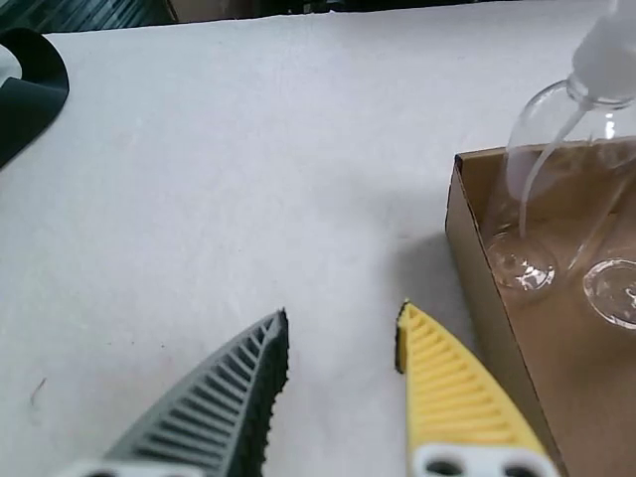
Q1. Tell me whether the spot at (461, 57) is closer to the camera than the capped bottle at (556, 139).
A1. No.

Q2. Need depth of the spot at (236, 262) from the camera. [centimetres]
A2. The camera is 25.8 cm from the spot at (236, 262).

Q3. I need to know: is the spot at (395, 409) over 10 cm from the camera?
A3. Yes.

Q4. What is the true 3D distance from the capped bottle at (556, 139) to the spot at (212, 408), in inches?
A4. Best guess: 5.4 in.

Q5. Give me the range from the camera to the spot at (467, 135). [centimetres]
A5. 30.9 cm from the camera.

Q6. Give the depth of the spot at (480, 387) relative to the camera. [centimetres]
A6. 10.2 cm or so.

